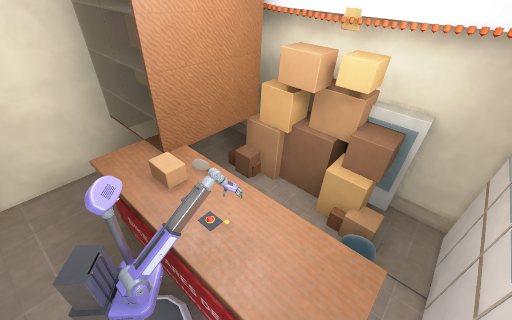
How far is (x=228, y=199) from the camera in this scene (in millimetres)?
2033

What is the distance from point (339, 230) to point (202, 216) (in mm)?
1804

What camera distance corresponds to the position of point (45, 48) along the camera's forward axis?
268.0cm

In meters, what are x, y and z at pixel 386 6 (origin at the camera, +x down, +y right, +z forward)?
(-1.440, 1.224, 2.260)

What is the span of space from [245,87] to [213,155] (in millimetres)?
1533

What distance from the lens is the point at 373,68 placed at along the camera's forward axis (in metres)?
2.19

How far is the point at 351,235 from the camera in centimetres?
259.3

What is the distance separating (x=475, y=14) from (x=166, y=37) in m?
2.50

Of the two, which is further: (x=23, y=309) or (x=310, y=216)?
(x=310, y=216)

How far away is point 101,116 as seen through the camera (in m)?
3.42

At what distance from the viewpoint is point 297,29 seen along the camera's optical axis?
10.670 ft

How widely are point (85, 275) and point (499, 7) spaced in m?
3.26

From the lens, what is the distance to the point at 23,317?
6.849 ft

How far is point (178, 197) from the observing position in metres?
2.02

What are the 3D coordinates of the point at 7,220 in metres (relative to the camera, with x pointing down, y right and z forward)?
(0.725, -2.979, 2.888)

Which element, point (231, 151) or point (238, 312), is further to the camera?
point (231, 151)

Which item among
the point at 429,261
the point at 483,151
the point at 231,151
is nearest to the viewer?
the point at 483,151

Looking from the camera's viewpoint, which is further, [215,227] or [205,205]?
[205,205]

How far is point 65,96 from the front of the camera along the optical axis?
300.1 centimetres

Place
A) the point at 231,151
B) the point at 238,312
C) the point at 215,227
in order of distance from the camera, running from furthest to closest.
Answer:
1. the point at 231,151
2. the point at 215,227
3. the point at 238,312

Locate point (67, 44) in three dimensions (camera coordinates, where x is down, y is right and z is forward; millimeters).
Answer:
(-1346, -2197, 2808)

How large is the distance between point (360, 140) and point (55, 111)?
3656 millimetres

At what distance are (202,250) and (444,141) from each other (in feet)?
9.20
